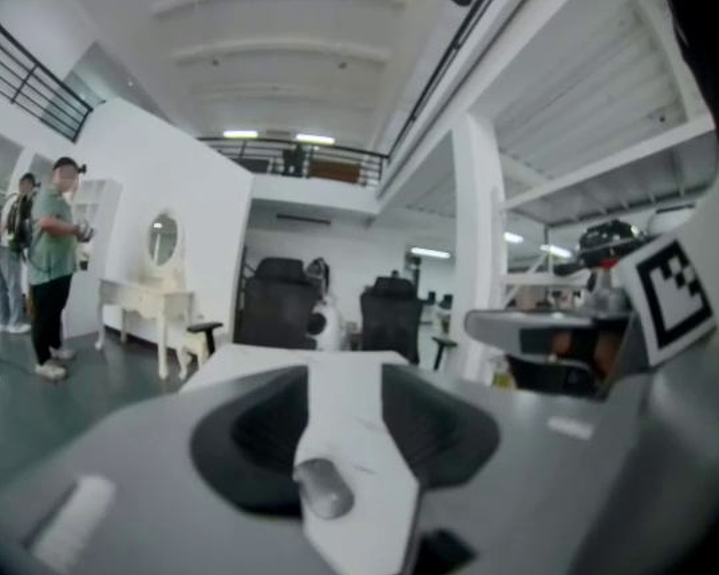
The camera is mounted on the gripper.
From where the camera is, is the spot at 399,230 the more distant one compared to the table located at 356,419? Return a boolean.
True
